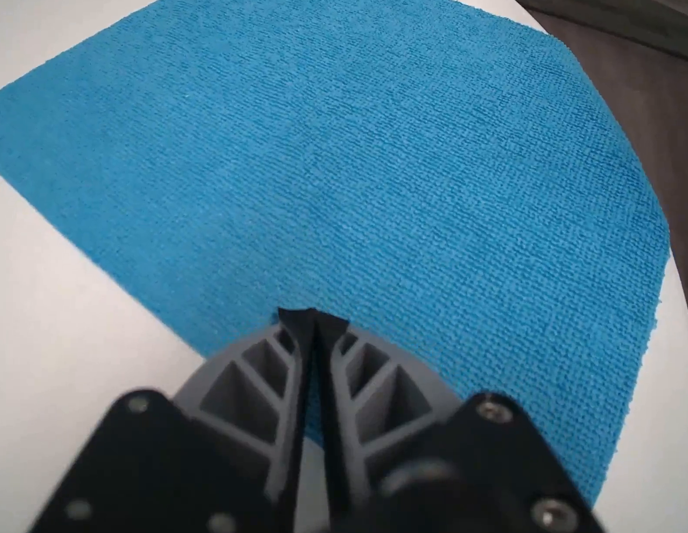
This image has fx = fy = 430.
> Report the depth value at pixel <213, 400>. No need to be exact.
9 cm
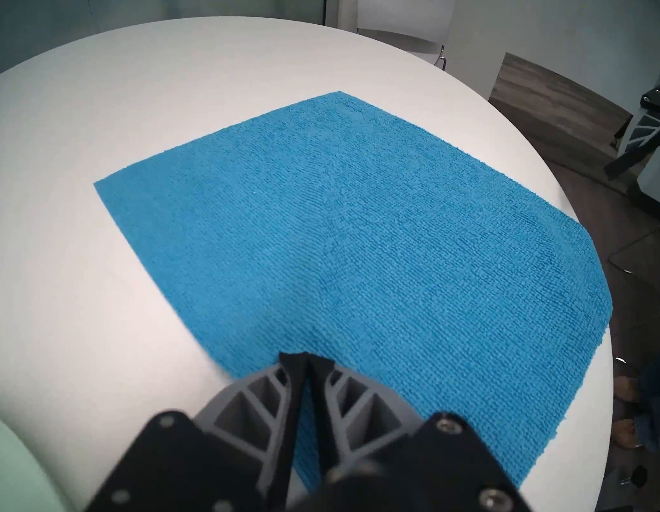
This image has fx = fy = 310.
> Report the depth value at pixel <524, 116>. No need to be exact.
213 cm
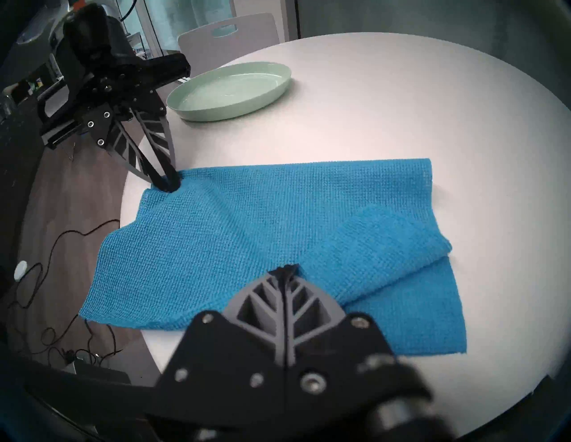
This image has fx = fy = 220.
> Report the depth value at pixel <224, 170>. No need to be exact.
19 cm
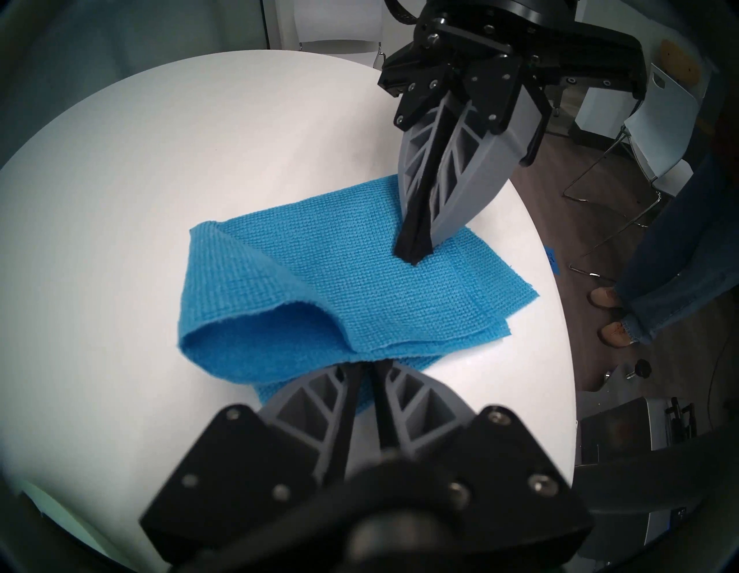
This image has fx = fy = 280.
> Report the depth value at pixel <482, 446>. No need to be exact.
6 cm
